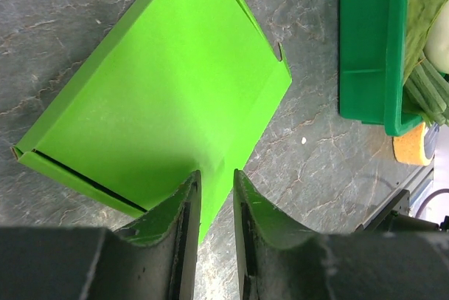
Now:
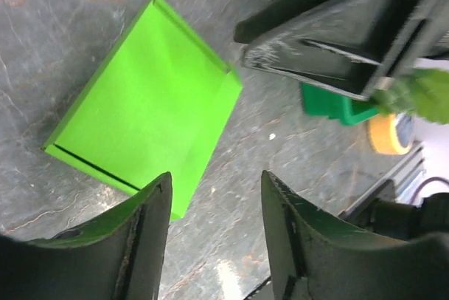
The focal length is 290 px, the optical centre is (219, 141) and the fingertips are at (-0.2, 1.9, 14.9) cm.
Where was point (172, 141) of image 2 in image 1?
[200, 148]
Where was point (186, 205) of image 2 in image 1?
[209, 225]
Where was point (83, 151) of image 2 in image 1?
[77, 160]
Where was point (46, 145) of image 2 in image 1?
[21, 147]
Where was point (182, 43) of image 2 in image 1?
[229, 16]
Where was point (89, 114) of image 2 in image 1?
[90, 107]
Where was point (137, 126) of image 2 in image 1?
[157, 128]
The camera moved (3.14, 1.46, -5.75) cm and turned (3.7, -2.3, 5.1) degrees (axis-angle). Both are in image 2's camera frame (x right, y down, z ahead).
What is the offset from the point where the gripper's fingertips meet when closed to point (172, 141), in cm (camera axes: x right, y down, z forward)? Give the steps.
In image 1: (200, 148)
Lens distortion: small
With the camera's turn undone = (200, 148) rotated by (-3.7, 2.3, -5.1) degrees = (213, 168)
Parallax in x = 213 − 172 = 41 px
Pixels from centre = 213 − 219 = -6 px
Depth = (focal length × move right − pixels from centre × move ahead) / parallax = (290 × 3.14 − (-6) × (-5.75)) / 41 = (910.6 − 34.5) / 41 = 876.1 / 41 = 21.4 cm
Right of the camera = (x − centre x) × depth / focal length = (172 − 219) × 21.4 / 290 = -3.5 cm
Down from the camera = (y − centre y) × depth / focal length = (141 − 141) × 21.4 / 290 = 0.0 cm
From the fingertips = (right, down, depth) − fingertips = (-3.5, 0.0, 21.4) − (-0.2, 1.9, 14.9) = (-3.3, -1.9, 6.5) cm
Is that point where the fingertips would close? no
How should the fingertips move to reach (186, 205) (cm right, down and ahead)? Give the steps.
In image 1: (209, 225)
Lens distortion: small
With the camera's turn undone = (209, 225) rotated by (-3.7, 2.3, -5.1) degrees = (229, 246)
Parallax in x = 229 − 186 = 43 px
Pixels from centre = 229 − 219 = 10 px
Depth = (focal length × move right − pixels from centre × move ahead) / parallax = (290 × 3.14 − 10 × (-5.75)) / 43 = (910.6 − (-57.5)) / 43 = 968.1 / 43 = 22.5 cm
Right of the camera = (x − centre x) × depth / focal length = (186 − 219) × 22.5 / 290 = -2.6 cm
Down from the camera = (y − centre y) × depth / focal length = (205 − 141) × 22.5 / 290 = 5.0 cm
From the fingertips = (right, down, depth) − fingertips = (-2.6, 5.0, 22.5) − (-0.2, 1.9, 14.9) = (-2.4, 3.1, 7.6) cm
Is that point where the fingertips would close? no
